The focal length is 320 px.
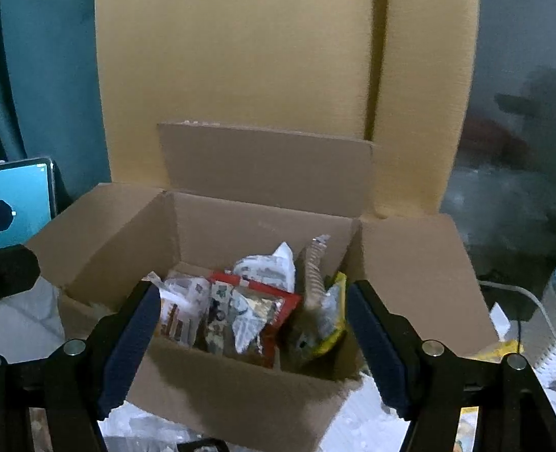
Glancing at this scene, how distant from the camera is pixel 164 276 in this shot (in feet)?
1.460

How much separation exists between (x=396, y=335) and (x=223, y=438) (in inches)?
9.72

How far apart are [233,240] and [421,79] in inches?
12.62

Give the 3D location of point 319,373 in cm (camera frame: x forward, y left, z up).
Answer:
(32.9, -4.9, -16.8)

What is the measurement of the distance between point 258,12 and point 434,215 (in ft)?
1.004

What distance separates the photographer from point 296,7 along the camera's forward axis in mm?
262

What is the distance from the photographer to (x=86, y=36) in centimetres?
32.7

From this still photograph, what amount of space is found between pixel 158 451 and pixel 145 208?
29.4 cm

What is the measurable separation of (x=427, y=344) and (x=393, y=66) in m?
0.267

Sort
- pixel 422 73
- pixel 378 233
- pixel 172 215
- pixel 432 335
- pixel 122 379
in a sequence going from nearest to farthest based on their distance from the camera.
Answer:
1. pixel 122 379
2. pixel 432 335
3. pixel 422 73
4. pixel 378 233
5. pixel 172 215

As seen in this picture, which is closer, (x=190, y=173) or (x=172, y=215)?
(x=190, y=173)

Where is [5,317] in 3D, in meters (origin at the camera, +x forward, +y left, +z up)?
(0.317, 0.393, -0.148)

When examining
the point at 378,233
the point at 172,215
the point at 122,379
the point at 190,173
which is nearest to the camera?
the point at 122,379

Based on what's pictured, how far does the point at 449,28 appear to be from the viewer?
0.211 metres

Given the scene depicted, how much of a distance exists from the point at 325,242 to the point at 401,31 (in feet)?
0.900

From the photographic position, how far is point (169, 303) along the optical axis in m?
0.331

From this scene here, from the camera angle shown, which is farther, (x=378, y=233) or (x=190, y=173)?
(x=190, y=173)

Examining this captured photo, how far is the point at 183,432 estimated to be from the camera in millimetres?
263

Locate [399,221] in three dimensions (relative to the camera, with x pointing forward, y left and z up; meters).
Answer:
(0.363, -0.148, 0.003)

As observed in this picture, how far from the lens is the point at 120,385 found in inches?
2.80

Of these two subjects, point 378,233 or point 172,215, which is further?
point 172,215

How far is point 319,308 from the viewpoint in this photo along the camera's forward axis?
320mm

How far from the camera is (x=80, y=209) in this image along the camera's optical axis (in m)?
0.363
